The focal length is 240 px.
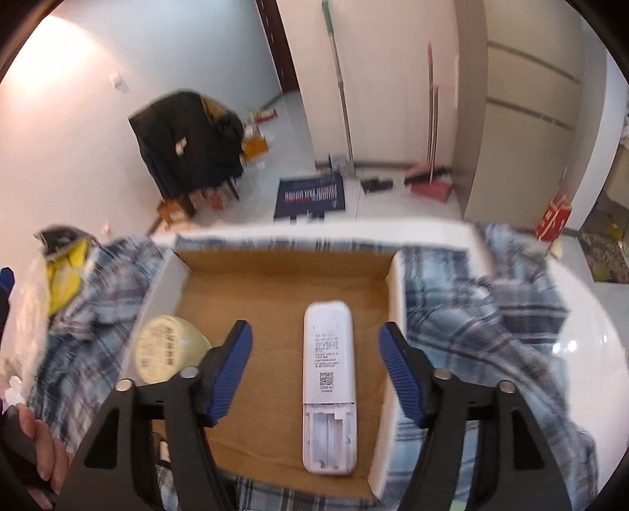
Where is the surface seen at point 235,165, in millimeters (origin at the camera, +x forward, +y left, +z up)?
(1366, 488, 603)

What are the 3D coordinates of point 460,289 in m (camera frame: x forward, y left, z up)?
(0.184, -0.130, -0.024)

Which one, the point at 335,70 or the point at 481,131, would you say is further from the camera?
the point at 335,70

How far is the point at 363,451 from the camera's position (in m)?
0.14

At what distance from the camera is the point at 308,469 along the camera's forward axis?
130mm

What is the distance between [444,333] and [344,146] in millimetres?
1530

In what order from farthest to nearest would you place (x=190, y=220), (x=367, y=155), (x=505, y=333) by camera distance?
(x=190, y=220) → (x=367, y=155) → (x=505, y=333)

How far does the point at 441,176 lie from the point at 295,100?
2746 millimetres

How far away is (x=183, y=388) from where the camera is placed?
6.4cm

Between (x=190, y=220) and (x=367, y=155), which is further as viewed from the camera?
(x=190, y=220)

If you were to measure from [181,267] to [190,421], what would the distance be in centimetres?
23.7

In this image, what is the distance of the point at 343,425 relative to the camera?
14.5 cm

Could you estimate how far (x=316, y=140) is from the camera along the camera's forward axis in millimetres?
1477

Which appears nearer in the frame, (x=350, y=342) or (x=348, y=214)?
(x=350, y=342)

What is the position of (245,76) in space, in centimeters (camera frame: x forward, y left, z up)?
(241.8, 91.4, 248.7)

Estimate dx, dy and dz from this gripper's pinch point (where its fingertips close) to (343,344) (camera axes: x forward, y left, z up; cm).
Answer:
(4.8, -2.2, -2.6)

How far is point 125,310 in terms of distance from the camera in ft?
0.82

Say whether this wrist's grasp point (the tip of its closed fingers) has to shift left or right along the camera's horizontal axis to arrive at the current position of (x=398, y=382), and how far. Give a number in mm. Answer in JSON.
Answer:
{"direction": "right", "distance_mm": 32}

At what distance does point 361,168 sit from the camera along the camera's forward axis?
61.04 inches

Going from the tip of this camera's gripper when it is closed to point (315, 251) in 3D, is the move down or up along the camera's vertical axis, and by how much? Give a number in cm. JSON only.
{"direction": "up", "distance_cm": 4.5}

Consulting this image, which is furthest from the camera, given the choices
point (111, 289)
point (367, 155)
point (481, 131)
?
point (367, 155)

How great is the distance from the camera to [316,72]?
106.9 cm

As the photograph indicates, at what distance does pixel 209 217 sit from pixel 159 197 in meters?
0.58

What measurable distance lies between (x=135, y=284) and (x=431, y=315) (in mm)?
354

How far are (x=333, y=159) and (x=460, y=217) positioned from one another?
91.7 centimetres

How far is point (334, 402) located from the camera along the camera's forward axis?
0.15 m

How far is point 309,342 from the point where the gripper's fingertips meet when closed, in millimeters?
61
